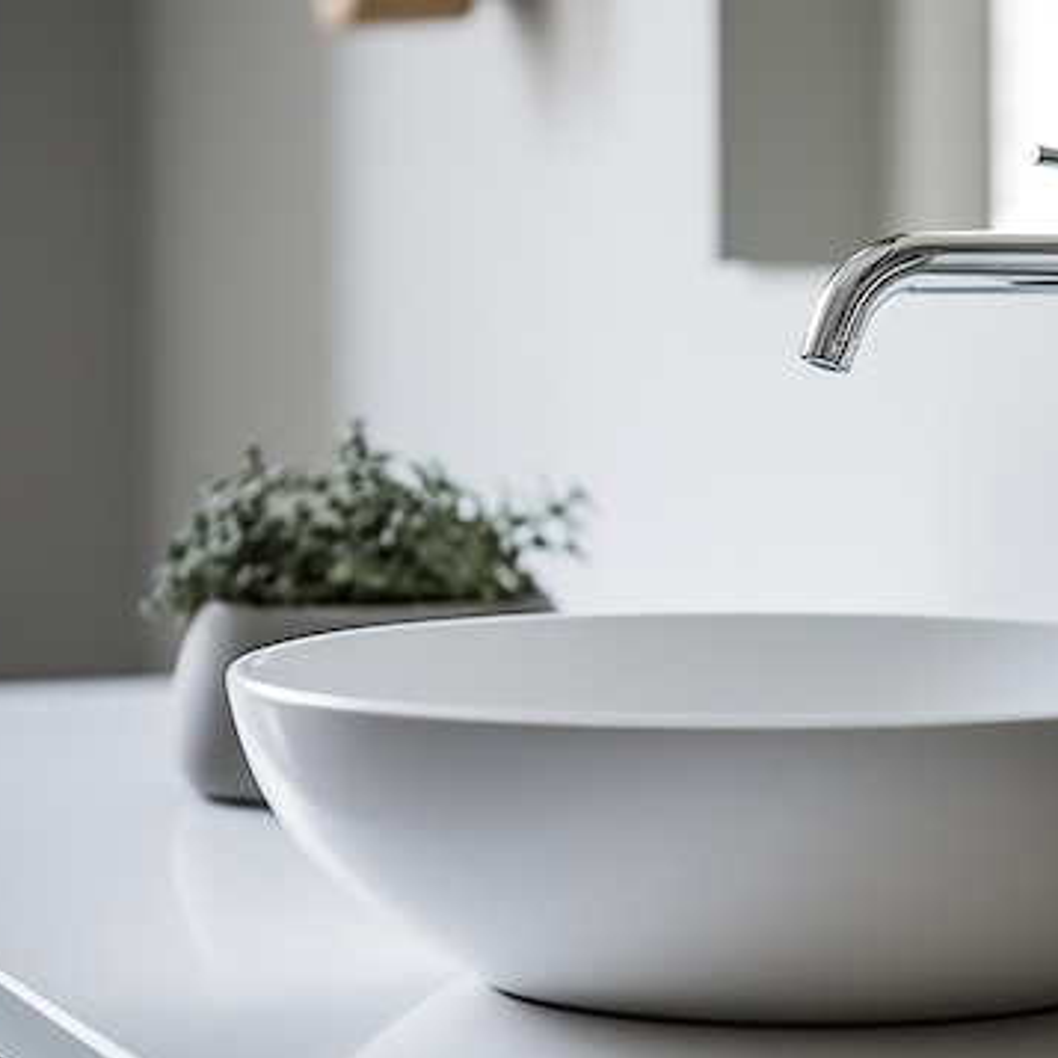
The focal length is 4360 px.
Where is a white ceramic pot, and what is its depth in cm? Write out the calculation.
Pixel: (256, 632)
Edges: (173, 721), (540, 594)
Apparent size = sqrt((540 - 173)^2 + (721 - 594)^2) = 388 px
Real size ≈ 17.8 cm
Depth = focal length * real size / apparent size = 4360 * 17.8 / 388 = 200.0 cm
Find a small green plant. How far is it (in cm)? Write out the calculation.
Pixel: (354, 534)
Edges: (170, 546), (579, 529)
Apparent size = sqrt((579 - 170)^2 + (546 - 529)^2) = 409 px
Real size ≈ 19.4 cm
Depth = focal length * real size / apparent size = 4360 * 19.4 / 409 = 206.8 cm
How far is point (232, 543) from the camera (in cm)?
205.4
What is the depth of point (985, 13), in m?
2.063
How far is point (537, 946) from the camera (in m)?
1.499
